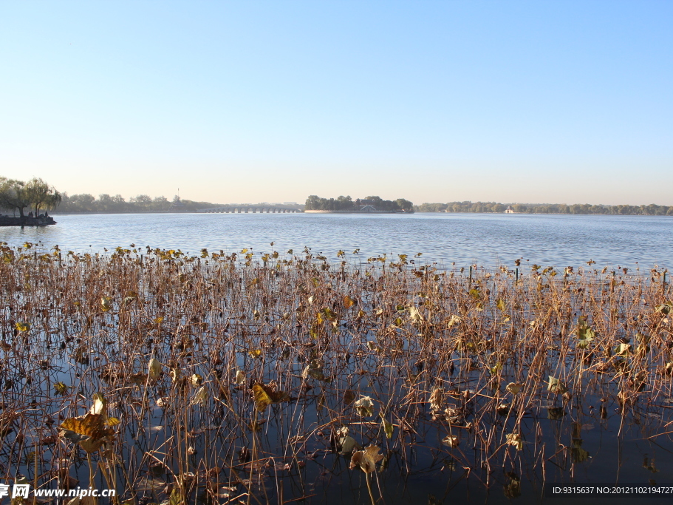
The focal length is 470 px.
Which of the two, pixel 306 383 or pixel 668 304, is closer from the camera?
pixel 306 383

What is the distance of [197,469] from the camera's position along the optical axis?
3336 mm

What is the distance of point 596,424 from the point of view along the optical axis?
4.65 metres

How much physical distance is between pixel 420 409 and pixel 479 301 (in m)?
3.23

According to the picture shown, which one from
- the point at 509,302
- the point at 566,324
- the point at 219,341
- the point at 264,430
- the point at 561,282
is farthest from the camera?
the point at 561,282

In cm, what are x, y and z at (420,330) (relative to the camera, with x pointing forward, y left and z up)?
(632, -114, -106)

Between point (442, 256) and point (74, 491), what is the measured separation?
21.5 meters

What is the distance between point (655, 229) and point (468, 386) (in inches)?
2559

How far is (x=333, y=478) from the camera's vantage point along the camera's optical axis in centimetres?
391

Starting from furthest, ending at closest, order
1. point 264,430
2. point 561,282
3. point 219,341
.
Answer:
1. point 561,282
2. point 219,341
3. point 264,430

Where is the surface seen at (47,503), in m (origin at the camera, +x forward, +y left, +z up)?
(3.19, 1.96, -1.71)

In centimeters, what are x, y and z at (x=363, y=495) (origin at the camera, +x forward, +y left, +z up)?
(376, -21, -194)

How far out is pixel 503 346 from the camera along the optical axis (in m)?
5.48

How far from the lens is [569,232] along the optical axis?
1932 inches

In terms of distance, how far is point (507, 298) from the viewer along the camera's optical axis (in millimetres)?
9444

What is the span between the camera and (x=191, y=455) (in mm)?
4135

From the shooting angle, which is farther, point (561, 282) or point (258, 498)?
point (561, 282)

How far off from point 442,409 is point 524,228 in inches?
2255

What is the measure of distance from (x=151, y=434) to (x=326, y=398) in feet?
5.80

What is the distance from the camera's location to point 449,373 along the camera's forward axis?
5750mm

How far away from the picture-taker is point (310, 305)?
711cm

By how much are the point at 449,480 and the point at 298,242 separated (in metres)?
30.6

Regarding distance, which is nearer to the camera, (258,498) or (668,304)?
(258,498)
